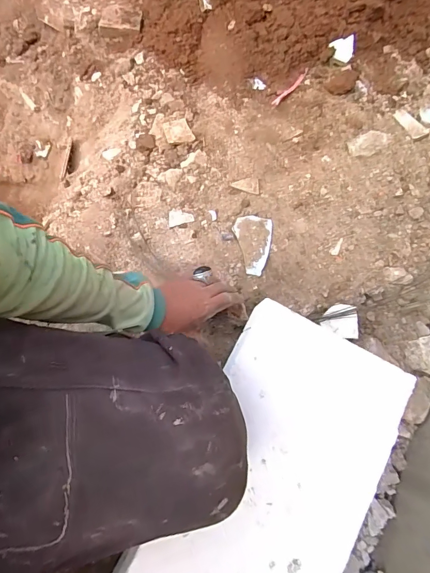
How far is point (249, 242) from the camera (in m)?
0.675
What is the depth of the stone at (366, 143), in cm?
74.1
